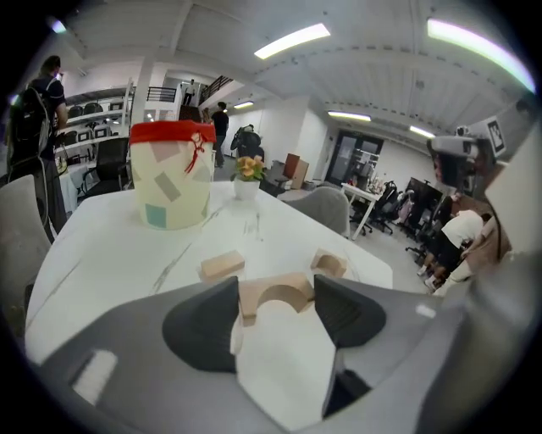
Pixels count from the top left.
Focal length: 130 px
Measured from the camera, the rectangular block @ (222, 264) is 7.0 in away.
Looking through the camera, the small flower pot @ (246, 178) is about 15.9 in away.
Relative to the camera, the point at (273, 150) sits at a depth of 154.6 in.
Comparing the point at (229, 189) and the red-rimmed container @ (168, 175), the more distant object is the point at (229, 189).
